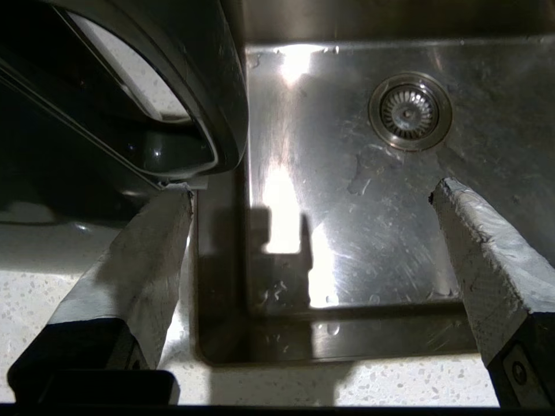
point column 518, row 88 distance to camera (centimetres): 54.5
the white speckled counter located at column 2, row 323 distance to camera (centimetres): 26.5
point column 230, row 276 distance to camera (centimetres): 43.2
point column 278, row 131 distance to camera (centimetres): 53.5
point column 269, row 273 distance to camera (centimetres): 49.8
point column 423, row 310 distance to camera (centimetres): 48.8
